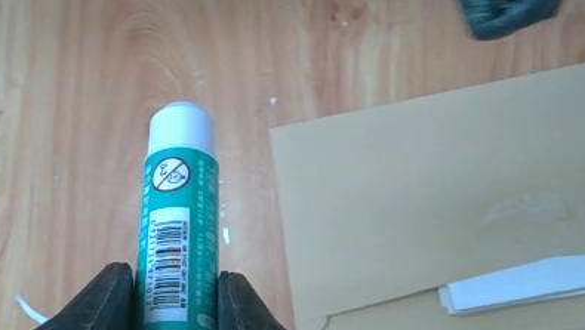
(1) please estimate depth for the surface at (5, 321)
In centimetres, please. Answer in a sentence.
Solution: The range from the camera to the surface at (5, 321) is 30.9cm.
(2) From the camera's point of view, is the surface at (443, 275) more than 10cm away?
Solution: yes
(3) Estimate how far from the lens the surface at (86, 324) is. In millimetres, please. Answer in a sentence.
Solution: The distance from the camera to the surface at (86, 324) is 102mm.
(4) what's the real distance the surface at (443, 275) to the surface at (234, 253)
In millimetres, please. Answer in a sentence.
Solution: Going straight from the surface at (443, 275) to the surface at (234, 253) covers 94mm.
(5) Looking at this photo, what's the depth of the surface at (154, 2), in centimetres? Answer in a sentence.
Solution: The surface at (154, 2) has a depth from the camera of 34.5cm.
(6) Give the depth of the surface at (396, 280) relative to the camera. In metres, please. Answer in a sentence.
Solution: The depth of the surface at (396, 280) is 0.285m.
